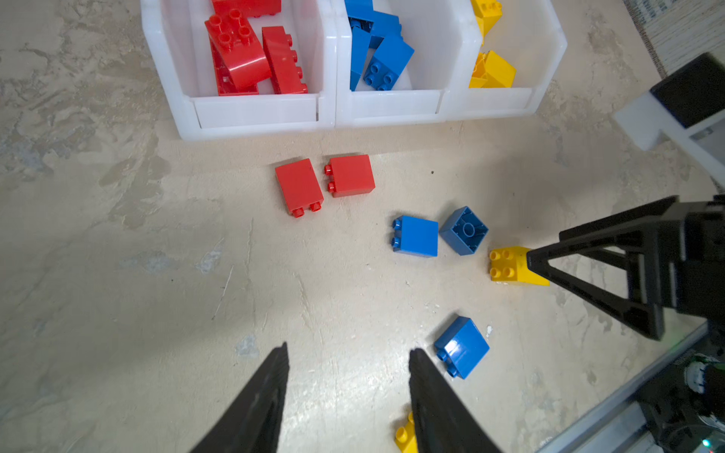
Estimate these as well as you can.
the spot at x=70, y=259 depth (from camera):
0.181 meters
camera-nearest of the spot at x=588, y=163 and the spot at x=564, y=250:
The spot at x=564, y=250
nearer the camera, the spot at x=479, y=344 or the spot at x=119, y=183:
The spot at x=119, y=183
the spot at x=350, y=434 depth from viewpoint:
0.203 meters
depth reading for the spot at x=252, y=297:
0.206 meters
the spot at x=119, y=183–the spot at x=350, y=434 distance:
0.261 meters
3D distance between the spot at x=564, y=250 and the spot at x=252, y=297:
0.244 meters
